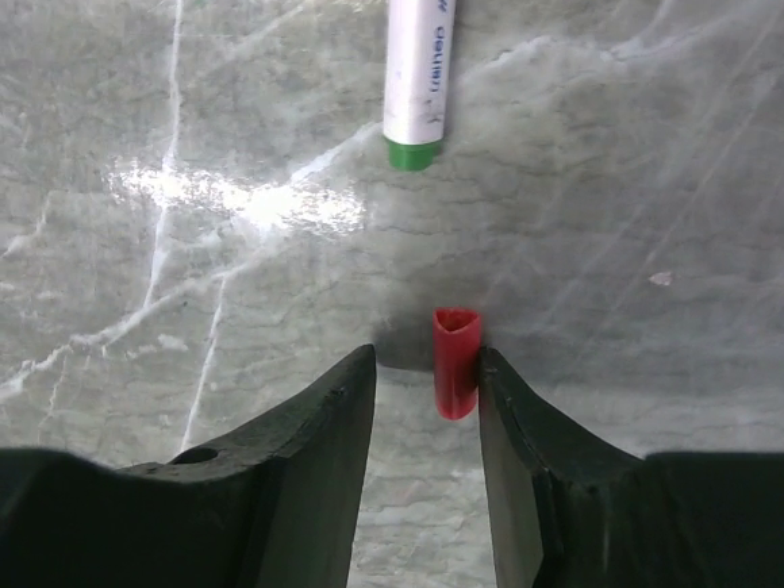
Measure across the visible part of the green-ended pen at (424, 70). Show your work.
True size ≈ 1.3 cm
Edges: (385, 68), (448, 72)
Size in pixels = √((448 - 385)² + (72 - 68)²) = 63 px
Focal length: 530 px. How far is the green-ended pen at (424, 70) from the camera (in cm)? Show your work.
Distance = focal length × true size / size in pixels = 530 × 1.3 / 63 = 10.9 cm
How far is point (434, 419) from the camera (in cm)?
16.4
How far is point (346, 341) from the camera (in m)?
0.15
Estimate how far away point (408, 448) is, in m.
0.17
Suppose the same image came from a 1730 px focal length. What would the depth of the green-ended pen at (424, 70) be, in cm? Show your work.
Distance = focal length × true size / size in pixels = 1730 × 1.3 / 63 = 35.7 cm
